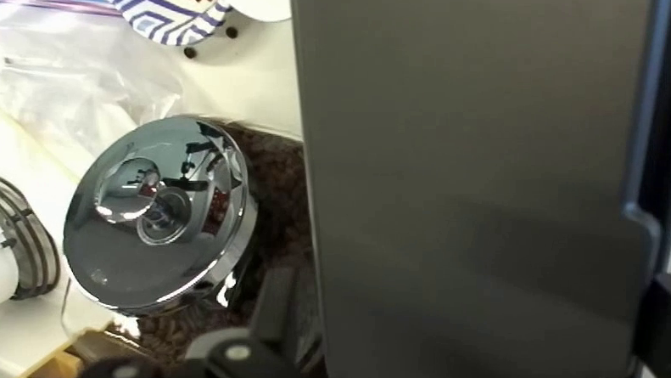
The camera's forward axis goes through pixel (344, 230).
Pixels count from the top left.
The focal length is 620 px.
What is the camera-relative position of the lid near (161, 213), in m, with the axes x right, y down, z forward? (-0.108, -0.010, 0.366)
